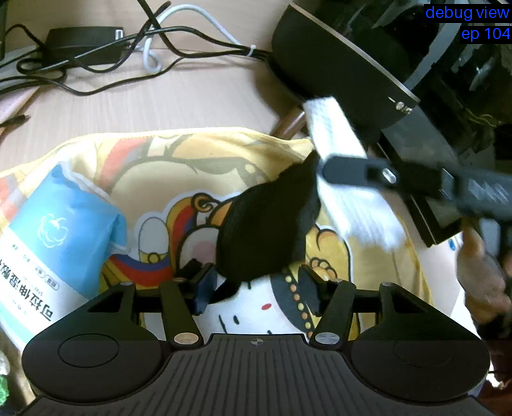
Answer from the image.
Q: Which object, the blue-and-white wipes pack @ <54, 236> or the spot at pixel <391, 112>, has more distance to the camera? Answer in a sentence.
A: The spot at pixel <391, 112> lies farther out.
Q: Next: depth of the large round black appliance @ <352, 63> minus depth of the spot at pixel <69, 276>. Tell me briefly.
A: About 4 inches.
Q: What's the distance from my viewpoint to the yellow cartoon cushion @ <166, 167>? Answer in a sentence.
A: The yellow cartoon cushion @ <166, 167> sits about 8 inches away.
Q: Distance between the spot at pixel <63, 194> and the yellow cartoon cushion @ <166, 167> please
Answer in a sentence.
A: My estimate is 4 inches.
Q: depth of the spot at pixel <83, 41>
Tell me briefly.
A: Maybe 7 inches.
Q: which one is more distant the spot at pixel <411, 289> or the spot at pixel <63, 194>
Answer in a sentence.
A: I'd go with the spot at pixel <411, 289>.
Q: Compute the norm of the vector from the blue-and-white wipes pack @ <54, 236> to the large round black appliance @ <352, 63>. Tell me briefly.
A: Close to 10 inches.
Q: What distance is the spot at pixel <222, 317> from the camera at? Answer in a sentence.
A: Its depth is about 6 inches.
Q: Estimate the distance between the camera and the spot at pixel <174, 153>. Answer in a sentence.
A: The depth is 8 inches.
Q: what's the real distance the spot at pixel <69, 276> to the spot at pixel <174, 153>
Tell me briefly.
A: Estimated: 6 inches.
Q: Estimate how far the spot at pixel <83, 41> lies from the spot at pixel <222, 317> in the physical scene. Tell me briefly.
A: Somewhere around 13 inches.
